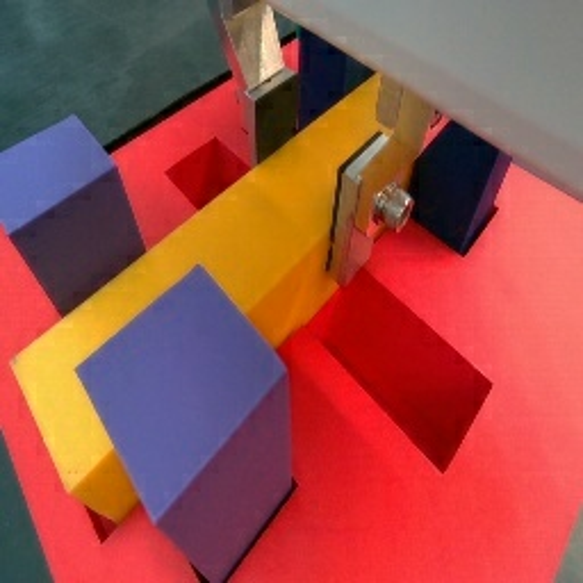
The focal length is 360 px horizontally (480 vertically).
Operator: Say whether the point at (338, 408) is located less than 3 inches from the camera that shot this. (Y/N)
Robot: N.
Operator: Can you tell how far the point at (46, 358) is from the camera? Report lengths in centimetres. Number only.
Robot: 10
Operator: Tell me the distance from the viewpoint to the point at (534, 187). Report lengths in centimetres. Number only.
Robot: 17
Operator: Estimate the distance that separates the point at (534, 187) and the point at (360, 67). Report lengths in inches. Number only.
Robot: 4
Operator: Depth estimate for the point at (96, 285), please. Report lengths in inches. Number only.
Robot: 5
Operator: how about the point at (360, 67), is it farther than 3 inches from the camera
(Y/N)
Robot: Y.
